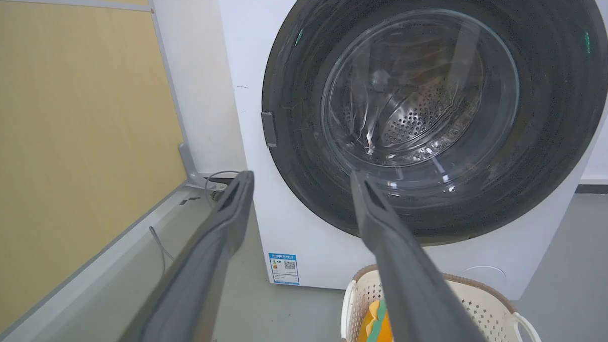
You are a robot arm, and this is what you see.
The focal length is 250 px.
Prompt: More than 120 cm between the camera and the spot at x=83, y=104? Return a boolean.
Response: False

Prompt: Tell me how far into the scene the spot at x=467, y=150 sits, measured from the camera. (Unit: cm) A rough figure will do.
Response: 44 cm.

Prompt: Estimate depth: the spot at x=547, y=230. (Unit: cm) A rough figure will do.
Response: 45 cm.

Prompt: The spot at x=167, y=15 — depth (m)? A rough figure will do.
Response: 0.87 m.

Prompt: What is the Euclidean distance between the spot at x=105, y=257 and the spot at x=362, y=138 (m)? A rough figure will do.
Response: 0.90 m.

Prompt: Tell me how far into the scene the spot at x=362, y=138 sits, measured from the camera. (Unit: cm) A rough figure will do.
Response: 47 cm.

